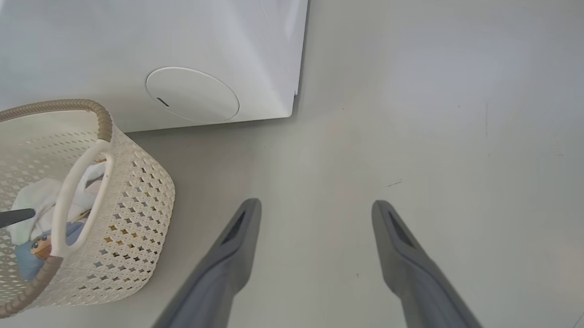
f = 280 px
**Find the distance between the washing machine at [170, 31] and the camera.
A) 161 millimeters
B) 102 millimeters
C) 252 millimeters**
C

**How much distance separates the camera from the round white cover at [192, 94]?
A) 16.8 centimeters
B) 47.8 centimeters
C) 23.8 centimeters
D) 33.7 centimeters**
D

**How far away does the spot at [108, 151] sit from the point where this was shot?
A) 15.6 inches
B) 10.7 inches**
B

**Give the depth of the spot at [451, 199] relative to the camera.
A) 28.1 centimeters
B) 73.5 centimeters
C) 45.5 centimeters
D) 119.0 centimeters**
A

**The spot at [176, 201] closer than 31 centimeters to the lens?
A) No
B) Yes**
A

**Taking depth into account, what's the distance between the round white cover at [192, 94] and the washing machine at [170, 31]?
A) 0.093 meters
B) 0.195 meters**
A

